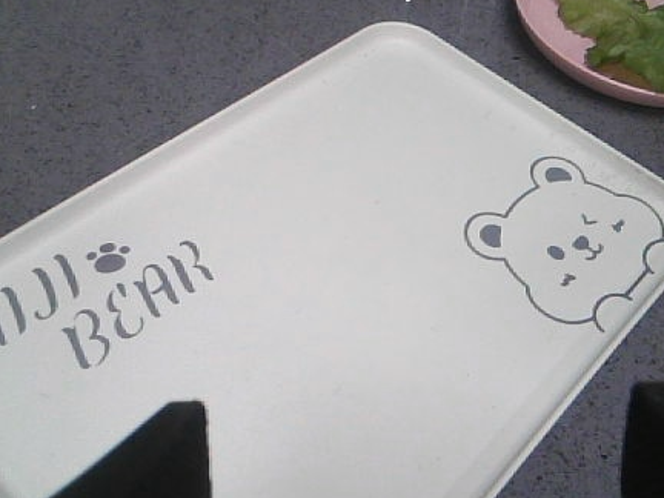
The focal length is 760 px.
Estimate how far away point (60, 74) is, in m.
0.488
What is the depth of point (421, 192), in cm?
45.8
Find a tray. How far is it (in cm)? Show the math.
Pixel: (354, 263)
Edges: (119, 172), (502, 484)
Size in the image = √((502 − 119)² + (484 − 172)²) = 494 px
Actual size ≈ 26.5 cm
Depth = focal length × actual size / size in the image = 760 × 26.5 / 494 = 40.8 cm
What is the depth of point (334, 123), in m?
0.483
